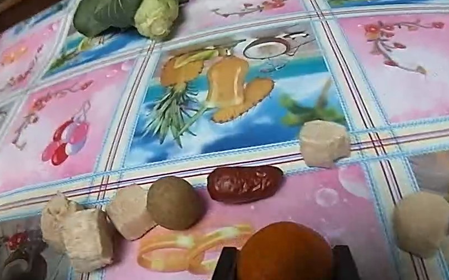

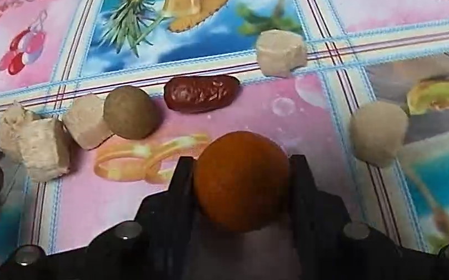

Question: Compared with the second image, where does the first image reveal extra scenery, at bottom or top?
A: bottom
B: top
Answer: B: top

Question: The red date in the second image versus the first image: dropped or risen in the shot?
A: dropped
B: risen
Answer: B: risen

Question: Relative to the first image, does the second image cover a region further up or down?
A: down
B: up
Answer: A: down

